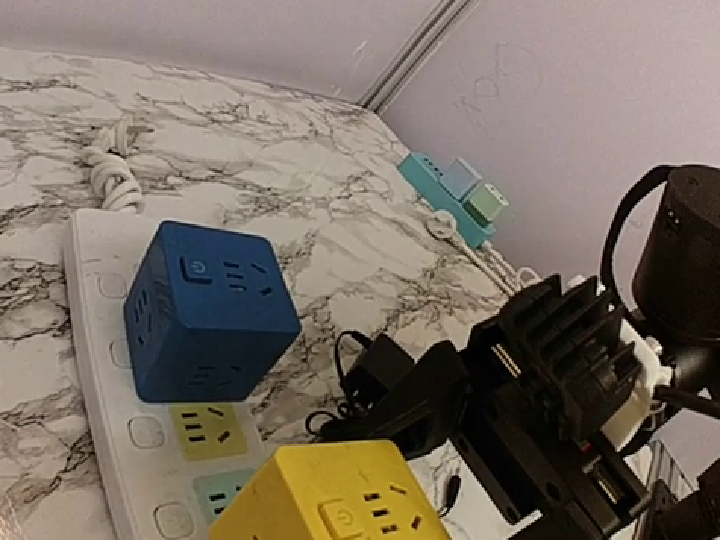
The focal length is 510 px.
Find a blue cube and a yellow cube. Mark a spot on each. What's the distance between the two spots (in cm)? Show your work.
Blue cube: at (211, 314), depth ≈ 19.4 cm
Yellow cube: at (332, 534), depth ≈ 14.4 cm
Offset in the image plane ≈ 8.6 cm
Depth offset = 19.4 - 14.4 = 5.0 cm
Total distance = √(offset in the image plane² + depth offset²) = √(8.6² + 5.0²) = 9.9 cm
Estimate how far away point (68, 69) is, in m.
0.368
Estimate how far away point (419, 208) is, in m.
0.641
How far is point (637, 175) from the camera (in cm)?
64.9
